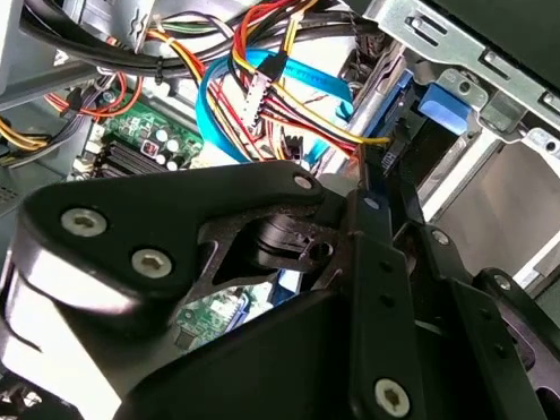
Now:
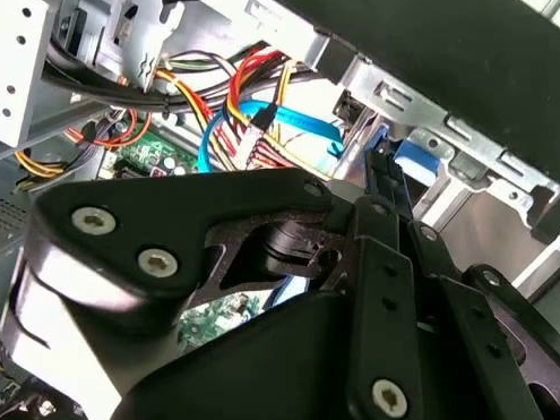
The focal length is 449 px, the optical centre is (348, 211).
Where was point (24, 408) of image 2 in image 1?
[7, 399]
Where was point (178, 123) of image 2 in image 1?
[170, 94]
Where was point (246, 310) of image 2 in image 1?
[243, 293]
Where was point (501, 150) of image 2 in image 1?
[543, 90]
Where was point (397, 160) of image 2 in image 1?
[424, 106]
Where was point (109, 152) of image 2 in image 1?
[96, 124]
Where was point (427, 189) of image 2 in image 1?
[454, 141]
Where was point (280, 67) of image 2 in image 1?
[284, 23]
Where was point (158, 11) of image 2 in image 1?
out of view
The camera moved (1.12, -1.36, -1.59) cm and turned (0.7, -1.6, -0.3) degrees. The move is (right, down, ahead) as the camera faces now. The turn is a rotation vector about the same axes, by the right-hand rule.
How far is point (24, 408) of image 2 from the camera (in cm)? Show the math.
Same point in image 1: (7, 399)
Lens distortion: small
Without the rotation = (7, 399) rotated by (-0.7, 1.6, 0.3) degrees = (24, 400)
Shift in y = 400 - 408 = -8 px, too small to triangulate
Depth by eye ≈ 34.6 cm
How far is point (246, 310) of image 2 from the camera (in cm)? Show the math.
Same point in image 1: (243, 293)
Lens distortion: small
Without the rotation = (243, 293) rotated by (-0.7, 1.6, 0.3) degrees = (255, 298)
Shift in y = 298 - 310 = -12 px
Pixels from centre = 298 - 211 = 87 px
Depth = (focal length * move down - pixels from centre * move ahead) / shift = (449 * (-1.36) - 87 * (-1.59)) / (-12) = (-610.64 - (-138.33)) / (-12) = -472.31 / (-12) = 39.4 cm
